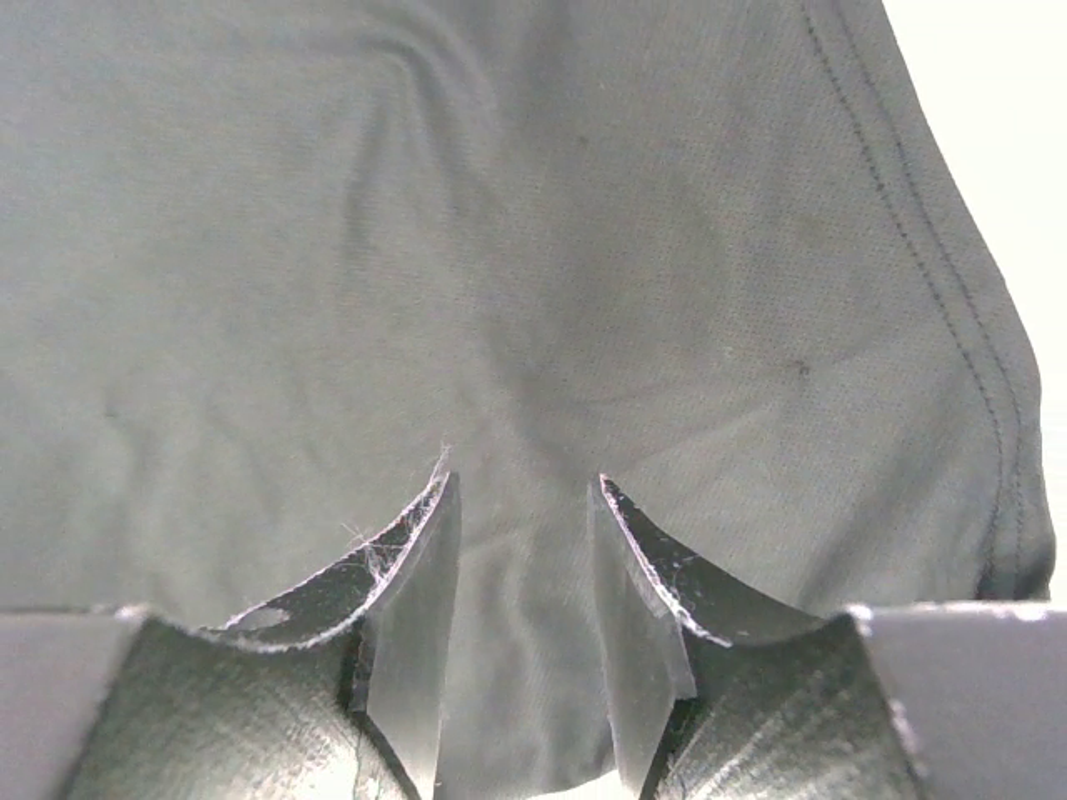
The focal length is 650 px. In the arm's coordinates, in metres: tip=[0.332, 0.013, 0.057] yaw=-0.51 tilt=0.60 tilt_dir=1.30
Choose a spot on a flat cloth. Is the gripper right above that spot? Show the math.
Flat cloth: at (500, 250)
Where the gripper would land: (548, 429)
Offset right in the image ≈ -0.014 m
Offset up in the image ≈ 0.052 m
Image right, in the arm's axes = (cos(yaw), sin(yaw)) = (cos(-0.51), sin(-0.51)) = (0.873, -0.488)
Image up, in the arm's axes = (-sin(yaw), cos(yaw)) = (0.488, 0.873)
Move = offset right × image right + offset up × image up = -0.014 × (0.873, -0.488) + 0.052 × (0.488, 0.873) = (0.013, 0.052) m
Goal = tip + move = (0.332, 0.013) + (0.013, 0.052) = (0.345, 0.065) m
Distance to move = √(0.013² + 0.052²) = 0.054 m
Lined up (within 0.02 m)? 0.054 ≥ 0.02, so no
